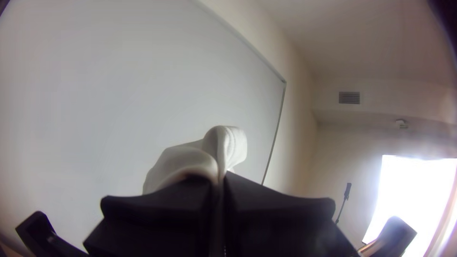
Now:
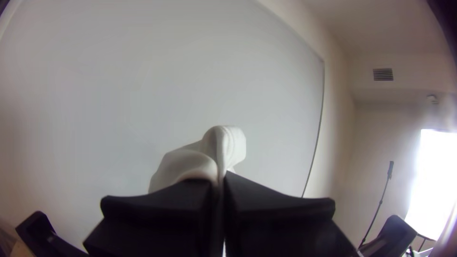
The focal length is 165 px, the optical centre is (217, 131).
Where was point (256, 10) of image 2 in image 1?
[218, 28]
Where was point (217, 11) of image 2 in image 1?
[176, 27]
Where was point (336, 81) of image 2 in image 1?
[297, 102]
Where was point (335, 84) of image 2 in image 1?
[295, 104]
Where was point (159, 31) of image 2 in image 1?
[116, 46]
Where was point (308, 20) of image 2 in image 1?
[275, 40]
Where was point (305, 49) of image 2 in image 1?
[266, 70]
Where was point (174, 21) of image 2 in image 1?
[132, 36]
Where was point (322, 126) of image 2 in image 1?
[276, 146]
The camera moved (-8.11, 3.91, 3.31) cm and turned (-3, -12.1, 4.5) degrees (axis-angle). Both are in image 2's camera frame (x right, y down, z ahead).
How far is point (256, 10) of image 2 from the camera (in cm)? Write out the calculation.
Match in image 1: (218, 28)
Lens distortion: too large to triangulate
Depth by eye ≈ 62.2 cm
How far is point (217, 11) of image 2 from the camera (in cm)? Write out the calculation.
Match in image 1: (176, 27)
Lens distortion: too large to triangulate
Depth by eye ≈ 53.1 cm
